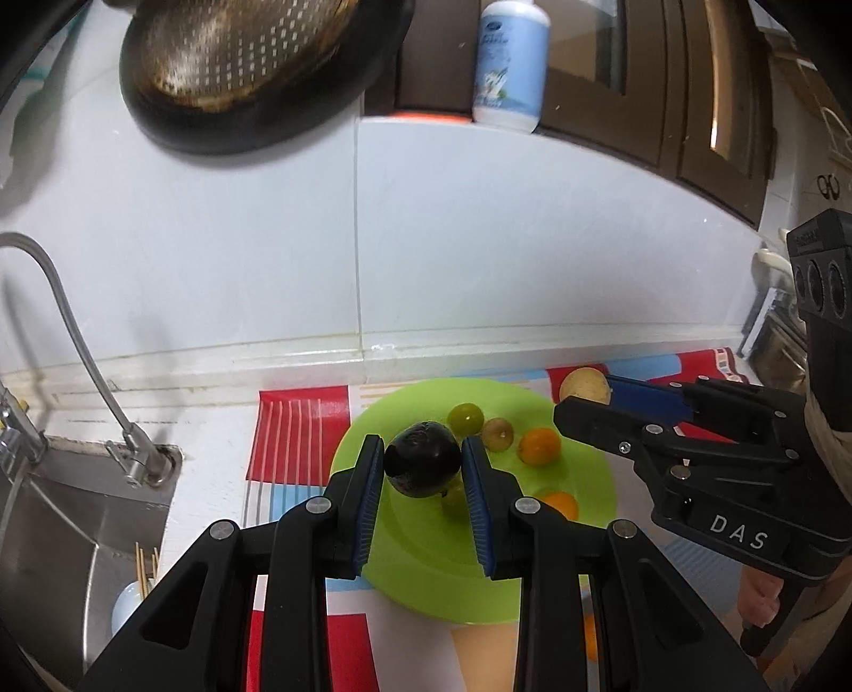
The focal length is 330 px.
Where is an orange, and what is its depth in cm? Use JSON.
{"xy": [539, 447], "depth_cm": 24.3}
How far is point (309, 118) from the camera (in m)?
0.165
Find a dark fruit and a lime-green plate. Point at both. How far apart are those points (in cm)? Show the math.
Dark fruit: at (424, 457), depth ≈ 11.1 cm
Lime-green plate: at (421, 563), depth ≈ 18.3 cm
Offset in the image plane ≈ 9.7 cm
Depth offset = 18.3 − 11.1 = 7.2 cm
Straight-line distance = √(offset in the image plane² + depth offset²) = √(9.7² + 7.2²) = 12.1 cm
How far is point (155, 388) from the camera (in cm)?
26.7
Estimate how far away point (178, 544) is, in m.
0.171
